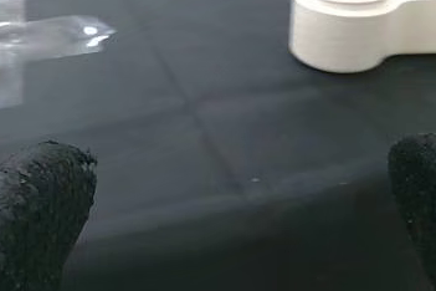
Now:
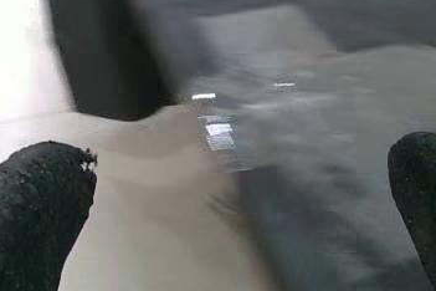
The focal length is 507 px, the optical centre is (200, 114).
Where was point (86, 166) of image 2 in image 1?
on the gripper
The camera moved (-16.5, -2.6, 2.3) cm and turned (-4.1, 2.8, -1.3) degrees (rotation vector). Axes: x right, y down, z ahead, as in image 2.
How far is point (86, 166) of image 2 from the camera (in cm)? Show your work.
Match in image 1: it moves with the camera, so can't triangulate
Estimated depth ≈ 10.2 cm
